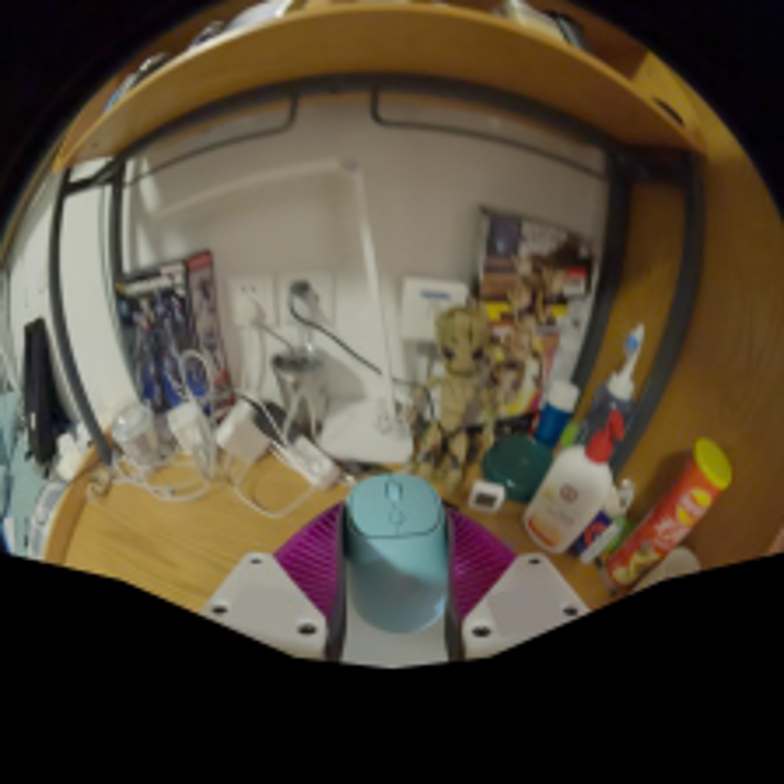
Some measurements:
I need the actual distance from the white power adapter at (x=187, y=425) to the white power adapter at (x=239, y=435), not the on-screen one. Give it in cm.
11.4 centimetres
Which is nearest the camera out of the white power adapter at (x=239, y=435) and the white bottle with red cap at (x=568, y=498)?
the white bottle with red cap
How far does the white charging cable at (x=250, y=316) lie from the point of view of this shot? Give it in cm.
44.6 centimetres
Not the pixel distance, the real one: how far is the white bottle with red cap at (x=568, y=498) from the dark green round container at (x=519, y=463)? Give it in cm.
13.2 centimetres
